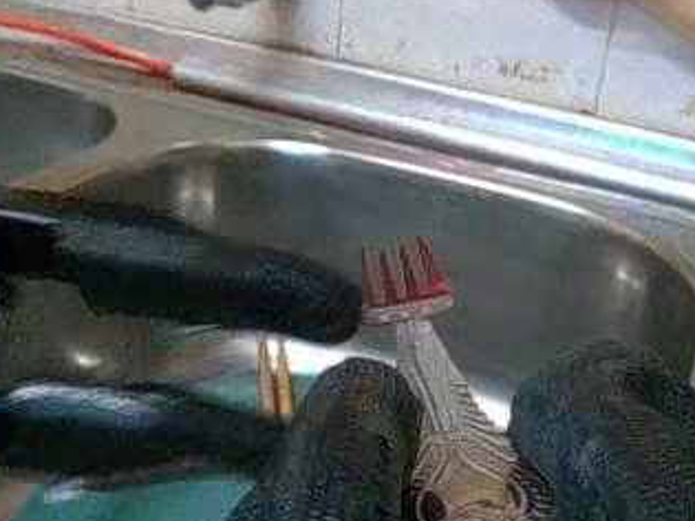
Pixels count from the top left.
Operator: What's the camera depth reading for the spot at (510,453)?
A. 15.4 centimeters
B. 9.9 centimeters
Robot: B
Operator: Report the depth value at the spot at (321,230).
A. 13.7 centimeters
B. 113.0 centimeters
C. 56.0 centimeters
D. 27.7 centimeters
Robot: C
Operator: Depth to the fork located at (442,418), please.
A. 11.0 centimeters
B. 5.9 centimeters
Robot: A
Operator: What's the distance from my viewpoint to the spot at (508,303)?
A. 107.8 centimeters
B. 74.3 centimeters
C. 51.2 centimeters
Robot: C
Operator: Hey, which is nearer the camera, the spot at (629,129) or the spot at (87,252)?
A. the spot at (87,252)
B. the spot at (629,129)
Robot: A
